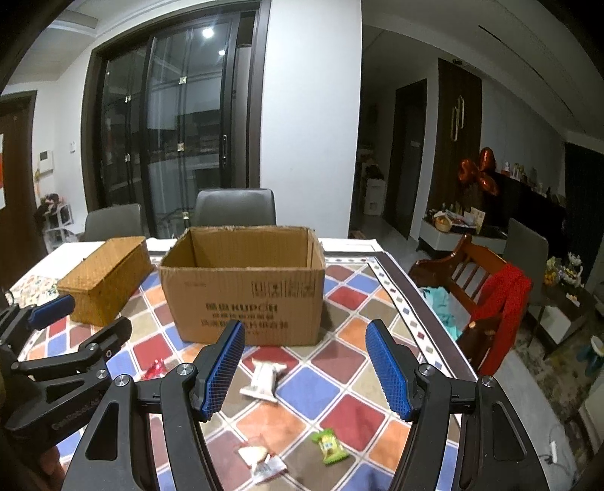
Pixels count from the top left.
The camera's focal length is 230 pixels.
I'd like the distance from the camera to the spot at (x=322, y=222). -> 1.53 m
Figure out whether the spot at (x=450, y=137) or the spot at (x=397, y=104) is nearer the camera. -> the spot at (x=450, y=137)
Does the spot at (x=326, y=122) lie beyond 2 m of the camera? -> nope
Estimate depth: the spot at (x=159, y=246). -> 0.68 m
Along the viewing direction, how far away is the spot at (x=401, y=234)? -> 2.95 m
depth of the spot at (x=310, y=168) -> 1.36 m
